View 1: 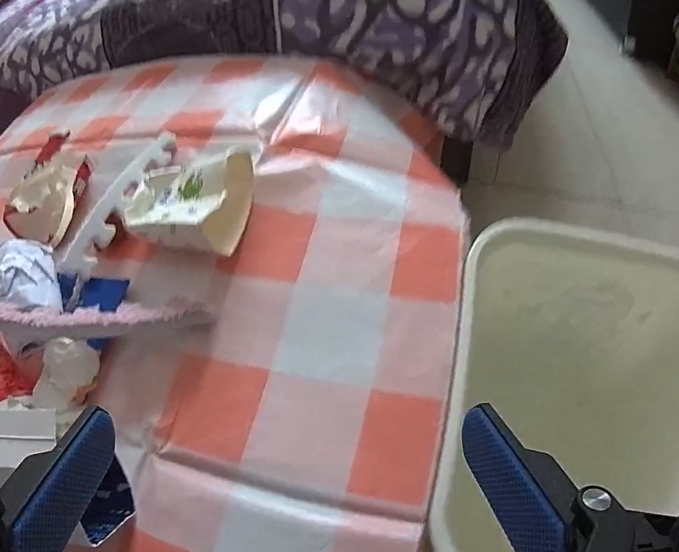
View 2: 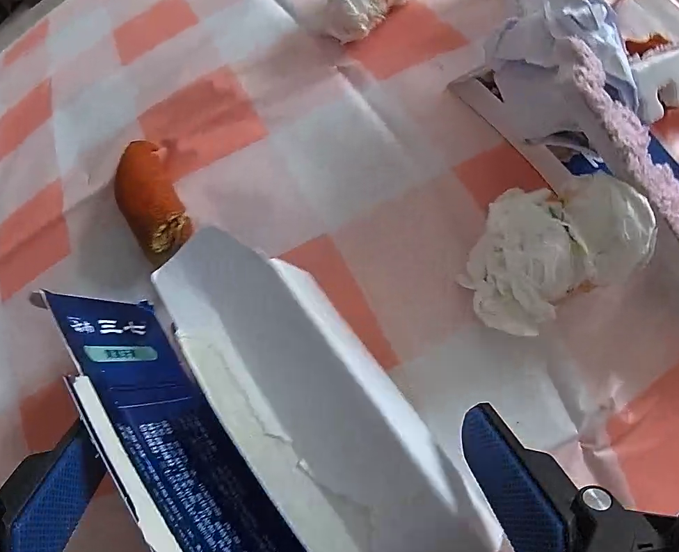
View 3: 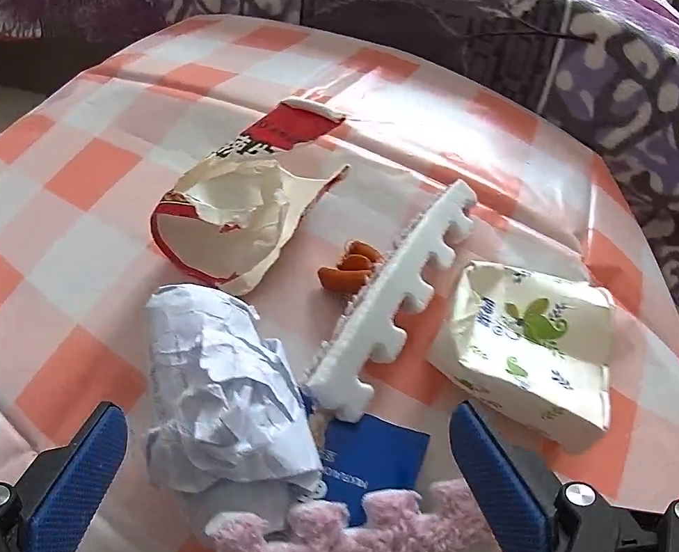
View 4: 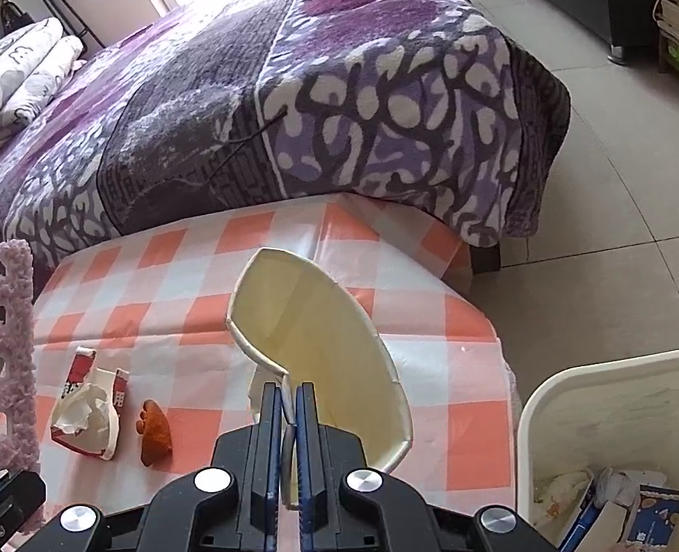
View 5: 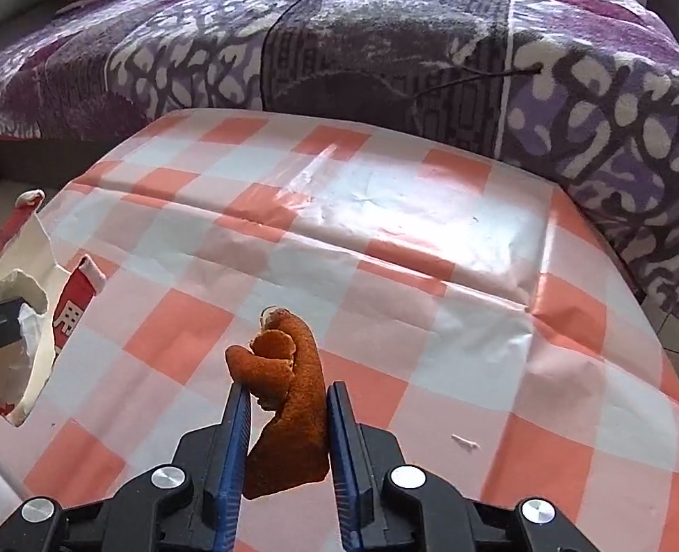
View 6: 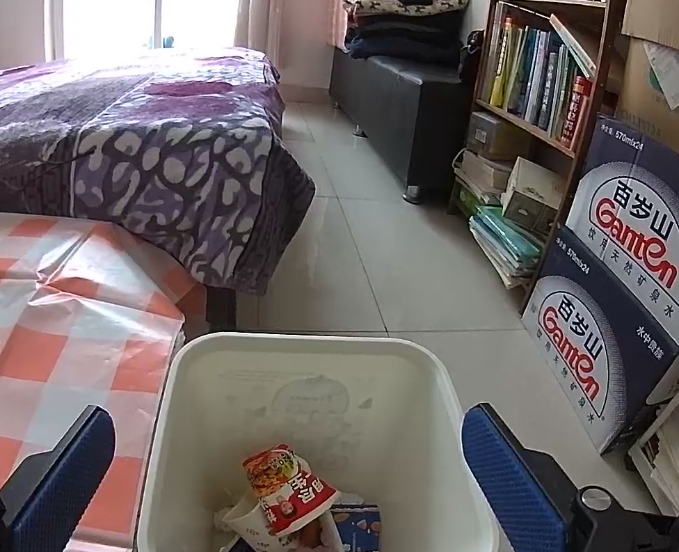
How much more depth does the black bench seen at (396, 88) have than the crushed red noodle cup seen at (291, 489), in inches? 35
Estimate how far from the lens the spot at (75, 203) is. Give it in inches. 20
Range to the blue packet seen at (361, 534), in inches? 16
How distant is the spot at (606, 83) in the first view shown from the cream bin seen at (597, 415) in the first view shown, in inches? 31
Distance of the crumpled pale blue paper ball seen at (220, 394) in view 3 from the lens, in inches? 5
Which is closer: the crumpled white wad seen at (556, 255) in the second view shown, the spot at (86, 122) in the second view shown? crumpled white wad seen at (556, 255) in the second view shown
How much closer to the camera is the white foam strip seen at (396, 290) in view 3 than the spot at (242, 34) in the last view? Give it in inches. 75
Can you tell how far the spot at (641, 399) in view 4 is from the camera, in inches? 10
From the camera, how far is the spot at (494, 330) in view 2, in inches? 6
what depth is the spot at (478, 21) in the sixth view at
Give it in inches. 58
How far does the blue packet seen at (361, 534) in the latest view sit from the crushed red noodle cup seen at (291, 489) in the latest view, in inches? 4
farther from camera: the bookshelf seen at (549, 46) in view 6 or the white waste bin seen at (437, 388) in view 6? bookshelf
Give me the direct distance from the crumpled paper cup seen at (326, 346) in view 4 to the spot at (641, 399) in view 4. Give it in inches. 10
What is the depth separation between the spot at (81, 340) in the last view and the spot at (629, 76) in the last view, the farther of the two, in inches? 10
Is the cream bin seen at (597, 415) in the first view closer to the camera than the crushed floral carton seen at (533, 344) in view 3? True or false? False.
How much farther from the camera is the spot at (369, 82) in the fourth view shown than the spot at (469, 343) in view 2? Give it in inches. 11
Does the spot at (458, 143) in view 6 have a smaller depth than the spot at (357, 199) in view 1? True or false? False.
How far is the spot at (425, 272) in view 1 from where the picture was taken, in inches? 10
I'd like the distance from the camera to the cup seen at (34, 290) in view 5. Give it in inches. 6
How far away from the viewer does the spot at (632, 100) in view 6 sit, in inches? 23
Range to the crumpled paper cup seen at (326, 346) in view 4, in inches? 6
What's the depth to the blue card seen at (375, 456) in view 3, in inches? 6
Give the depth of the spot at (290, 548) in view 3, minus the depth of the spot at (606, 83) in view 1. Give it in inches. -27
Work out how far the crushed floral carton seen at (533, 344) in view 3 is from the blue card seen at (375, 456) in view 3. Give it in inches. 3
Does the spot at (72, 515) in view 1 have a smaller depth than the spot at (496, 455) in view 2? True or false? True.
